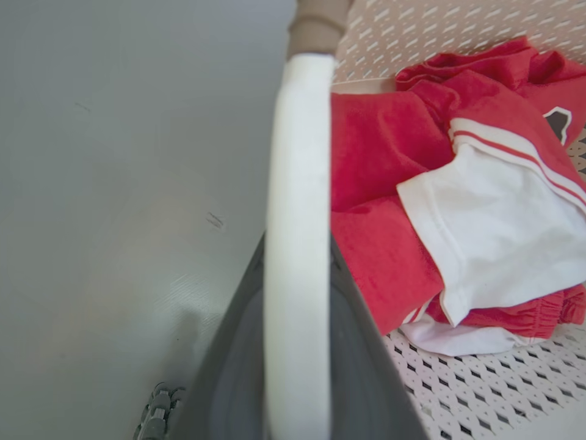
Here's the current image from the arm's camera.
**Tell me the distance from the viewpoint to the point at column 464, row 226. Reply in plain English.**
That's 5.9 inches.

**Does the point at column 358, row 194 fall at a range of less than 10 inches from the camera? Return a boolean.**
True

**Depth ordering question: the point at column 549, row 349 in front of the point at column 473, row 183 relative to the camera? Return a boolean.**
False

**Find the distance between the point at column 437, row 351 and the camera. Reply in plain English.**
I'd estimate 7.3 inches.

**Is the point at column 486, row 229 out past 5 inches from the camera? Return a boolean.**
True

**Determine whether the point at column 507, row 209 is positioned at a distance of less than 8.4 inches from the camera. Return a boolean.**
True

